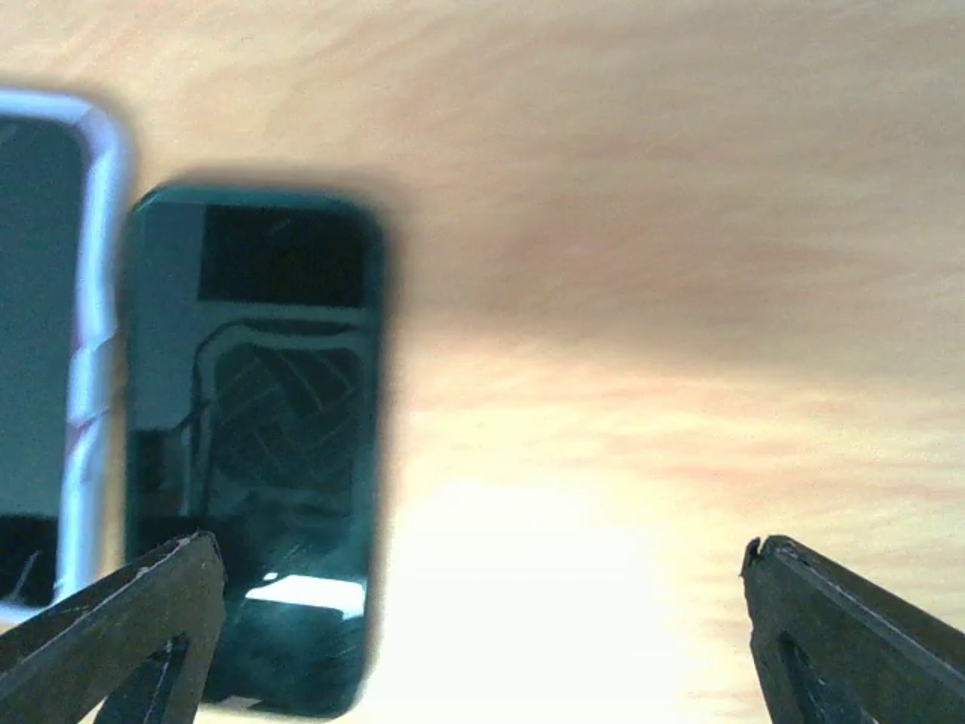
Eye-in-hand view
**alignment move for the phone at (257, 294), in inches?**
left 2.5, up 0.6

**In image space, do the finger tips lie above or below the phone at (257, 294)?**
below

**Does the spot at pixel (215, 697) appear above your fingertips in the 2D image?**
no

